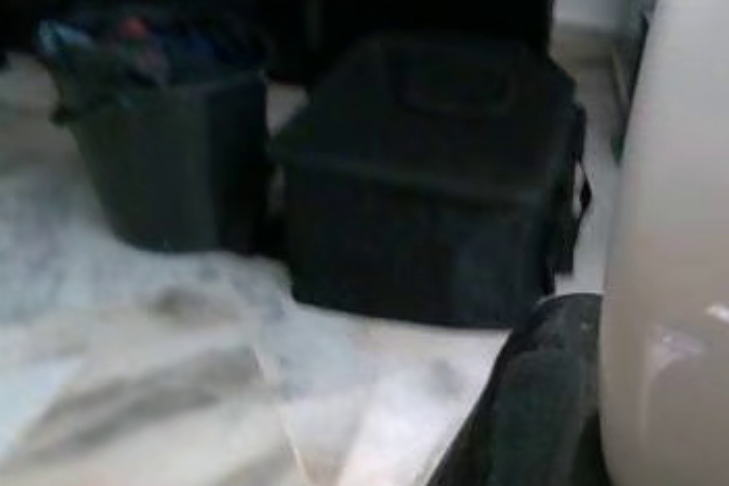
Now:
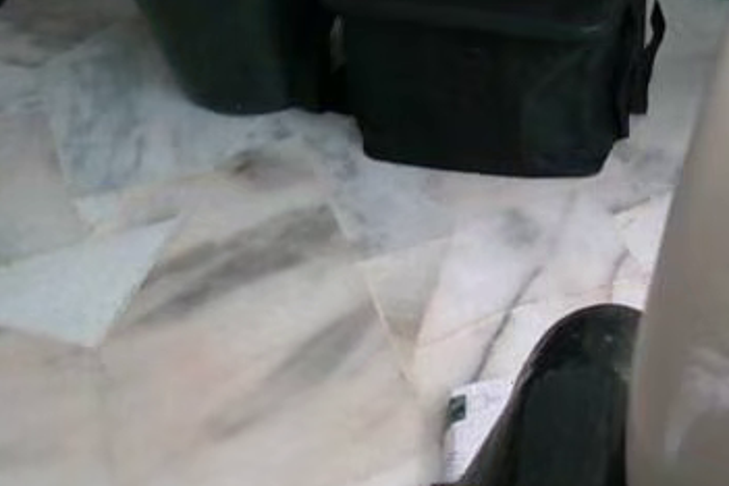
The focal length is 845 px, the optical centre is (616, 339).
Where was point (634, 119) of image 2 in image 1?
[560, 278]
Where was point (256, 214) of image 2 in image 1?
[174, 353]
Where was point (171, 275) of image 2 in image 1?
[74, 411]
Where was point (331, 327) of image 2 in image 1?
[243, 470]
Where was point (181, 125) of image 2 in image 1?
[104, 261]
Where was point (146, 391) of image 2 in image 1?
out of view
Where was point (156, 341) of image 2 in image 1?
[50, 480]
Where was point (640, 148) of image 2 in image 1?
hidden
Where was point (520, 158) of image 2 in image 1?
[449, 311]
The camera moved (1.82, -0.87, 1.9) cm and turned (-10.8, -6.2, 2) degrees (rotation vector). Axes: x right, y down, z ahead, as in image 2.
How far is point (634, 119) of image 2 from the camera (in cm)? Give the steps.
Same point in image 1: (560, 278)
Lens distortion: small
With the camera's turn undone = (560, 278) rotated by (10.8, 6.2, -2) degrees = (646, 114)
Parallax in x = 646 - 634 = 12 px
Pixels from centre = 646 - 616 = 30 px
Depth = (focal length · move right - pixels from centre · move ahead) / parallax = (845 · 1.82 - 30 · 1.9) / 12 = (1537.9 - 57) / 12 = 1480.9 / 12 = 123.4 cm
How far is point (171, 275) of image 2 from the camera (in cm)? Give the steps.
Same point in image 1: (74, 411)
Lens distortion: small
With the camera's turn undone = (74, 411) rotated by (10.8, 6.2, -2) degrees = (195, 268)
Parallax in x = 195 - 171 = 24 px
Pixels from centre = 195 - 616 = -421 px
Depth = (focal length · move right - pixels from centre · move ahead) / parallax = (845 · 1.82 - (-421) · 1.9) / 24 = (1537.9 - (-799.9)) / 24 = 2337.8 / 24 = 97.4 cm
